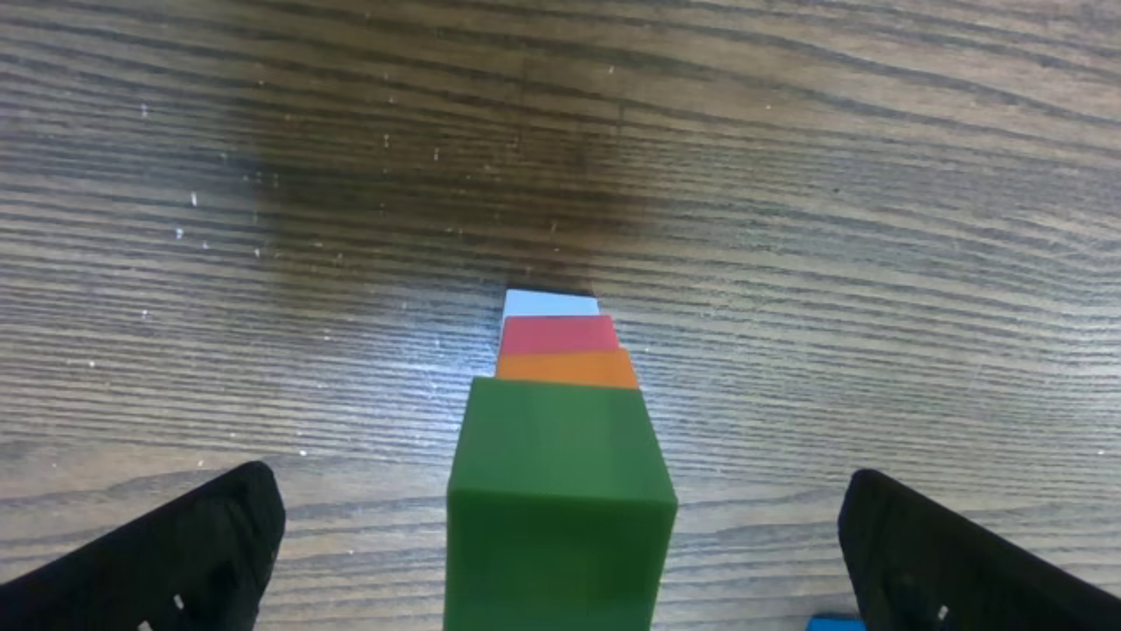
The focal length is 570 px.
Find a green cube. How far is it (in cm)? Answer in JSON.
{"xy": [563, 502], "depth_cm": 7.5}
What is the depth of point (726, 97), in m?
0.145
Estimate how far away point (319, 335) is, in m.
0.165
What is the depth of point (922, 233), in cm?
16.0
